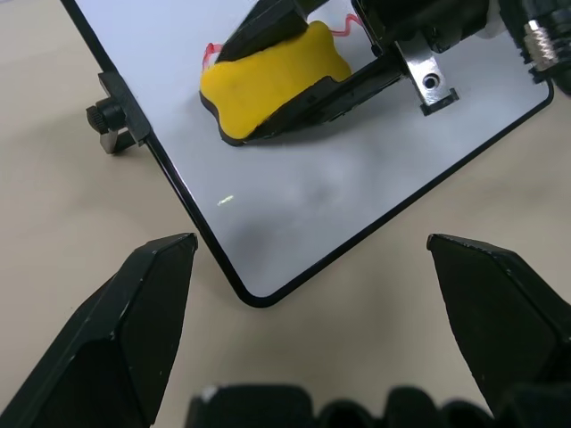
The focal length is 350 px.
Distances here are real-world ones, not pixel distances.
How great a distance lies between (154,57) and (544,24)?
15.0cm

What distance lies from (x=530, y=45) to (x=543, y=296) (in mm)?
85

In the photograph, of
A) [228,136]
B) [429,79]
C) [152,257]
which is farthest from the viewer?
[228,136]

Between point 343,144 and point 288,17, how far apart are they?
0.068 meters

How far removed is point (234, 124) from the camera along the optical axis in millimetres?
157

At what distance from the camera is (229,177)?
168 mm

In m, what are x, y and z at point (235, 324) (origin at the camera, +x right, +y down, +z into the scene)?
(-0.022, 0.050, 0.161)

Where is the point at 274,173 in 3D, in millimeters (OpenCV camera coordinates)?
(-5, -21, 176)

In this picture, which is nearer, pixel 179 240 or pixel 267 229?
pixel 179 240

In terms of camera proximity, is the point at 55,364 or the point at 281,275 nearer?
the point at 55,364

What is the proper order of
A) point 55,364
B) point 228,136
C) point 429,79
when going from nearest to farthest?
1. point 55,364
2. point 429,79
3. point 228,136

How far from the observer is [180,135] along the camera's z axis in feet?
0.532

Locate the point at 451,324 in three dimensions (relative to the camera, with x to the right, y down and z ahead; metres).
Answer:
(0.044, 0.029, 0.092)

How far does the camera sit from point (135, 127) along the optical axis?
0.502 feet

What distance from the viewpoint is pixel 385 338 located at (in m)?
0.154

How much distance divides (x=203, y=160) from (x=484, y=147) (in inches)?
7.21

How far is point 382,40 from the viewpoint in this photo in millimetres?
135

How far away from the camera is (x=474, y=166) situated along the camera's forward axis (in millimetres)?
223

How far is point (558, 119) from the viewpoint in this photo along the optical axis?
0.824 ft

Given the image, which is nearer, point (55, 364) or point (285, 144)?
point (55, 364)

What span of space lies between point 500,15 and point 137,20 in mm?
150

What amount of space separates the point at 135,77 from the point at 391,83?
0.374 ft

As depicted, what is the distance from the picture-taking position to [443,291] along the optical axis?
3.84 inches
